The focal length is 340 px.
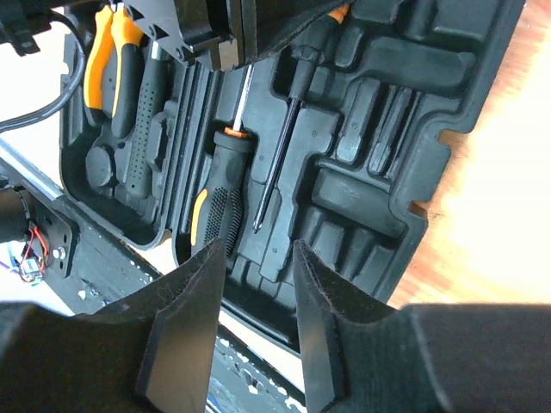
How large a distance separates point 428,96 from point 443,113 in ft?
0.040

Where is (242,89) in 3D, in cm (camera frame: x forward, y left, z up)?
(19.9, 1.8, 6.8)

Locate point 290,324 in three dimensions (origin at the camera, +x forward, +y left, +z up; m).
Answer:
(0.212, -0.011, -0.076)

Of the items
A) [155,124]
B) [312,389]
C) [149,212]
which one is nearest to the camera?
[312,389]

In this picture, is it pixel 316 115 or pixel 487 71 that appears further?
pixel 316 115

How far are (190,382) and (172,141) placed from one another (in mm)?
168

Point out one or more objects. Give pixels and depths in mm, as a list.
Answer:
- black-and-orange screwdriver (219, 202): 209 mm
- pliers (127, 79): 247 mm

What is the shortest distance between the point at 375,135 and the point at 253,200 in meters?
0.084

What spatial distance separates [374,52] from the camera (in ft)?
0.558

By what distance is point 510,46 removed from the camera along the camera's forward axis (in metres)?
0.151

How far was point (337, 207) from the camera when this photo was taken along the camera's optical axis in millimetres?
190

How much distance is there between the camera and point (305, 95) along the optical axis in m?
0.180

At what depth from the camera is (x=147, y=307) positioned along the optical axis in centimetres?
7.6

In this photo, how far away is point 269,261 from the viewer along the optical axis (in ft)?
0.672

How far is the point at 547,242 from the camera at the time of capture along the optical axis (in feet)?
0.506

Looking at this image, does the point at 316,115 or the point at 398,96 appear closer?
the point at 398,96

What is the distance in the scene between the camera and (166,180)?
0.232m

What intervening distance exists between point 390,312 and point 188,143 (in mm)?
182
